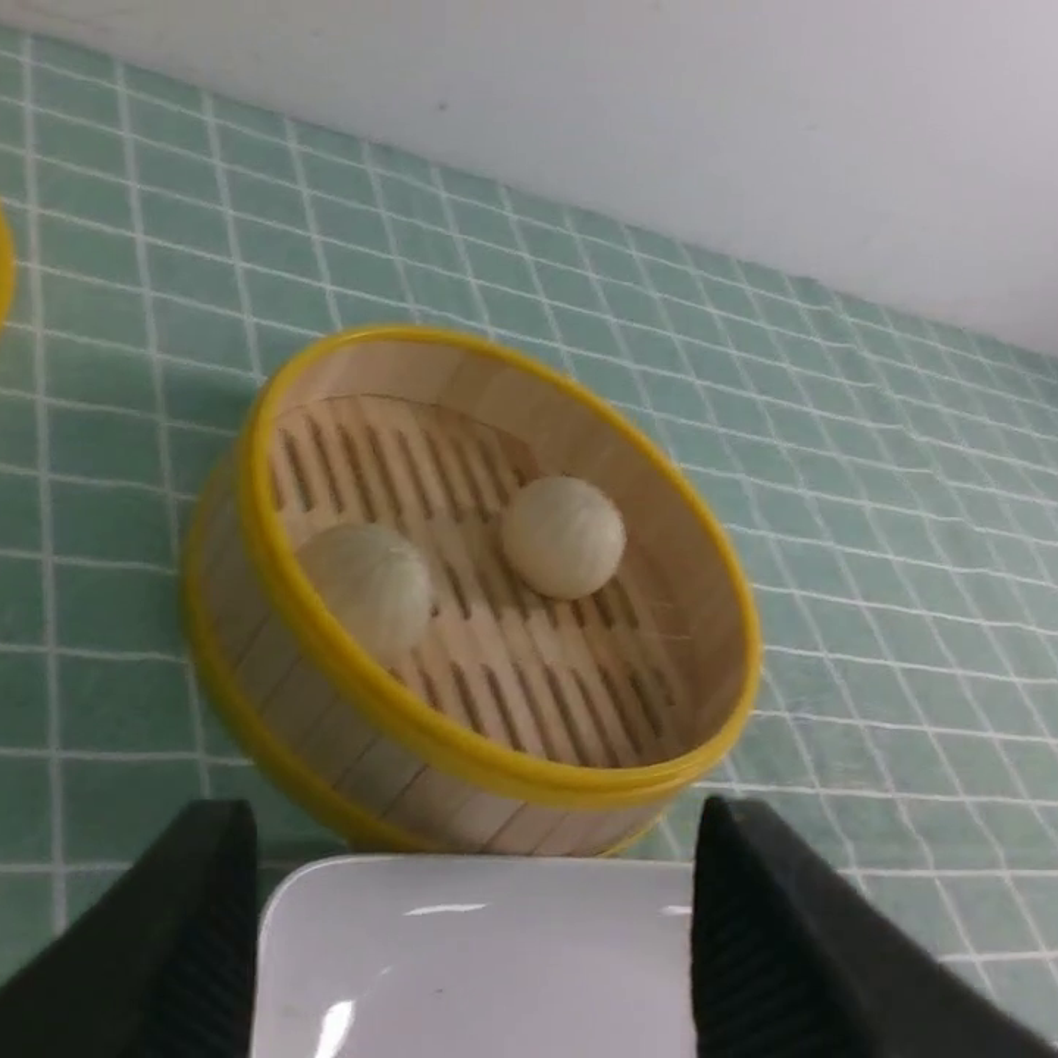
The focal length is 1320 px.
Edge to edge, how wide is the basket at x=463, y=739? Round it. About 0.19 m.
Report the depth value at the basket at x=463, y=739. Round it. About 0.40 m.
